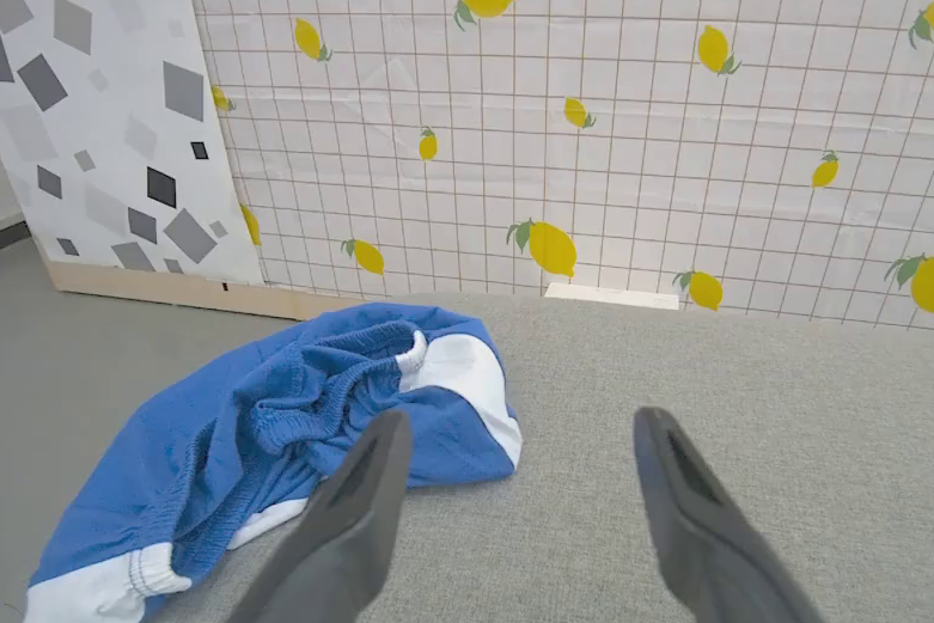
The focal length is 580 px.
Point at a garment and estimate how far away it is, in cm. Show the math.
Pixel: (221, 453)
Opposite edges: (49, 542), (499, 361)
Span in pixels = √((499 − 49)² + (542 − 361)²) = 485 px
Actual span ≈ 21.9 cm
Depth = focal length × actual span ÷ span in pixels = 580 × 21.9 ÷ 485 = 26.2 cm
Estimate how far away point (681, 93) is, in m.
0.789
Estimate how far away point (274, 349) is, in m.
0.325
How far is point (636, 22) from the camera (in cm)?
75.6
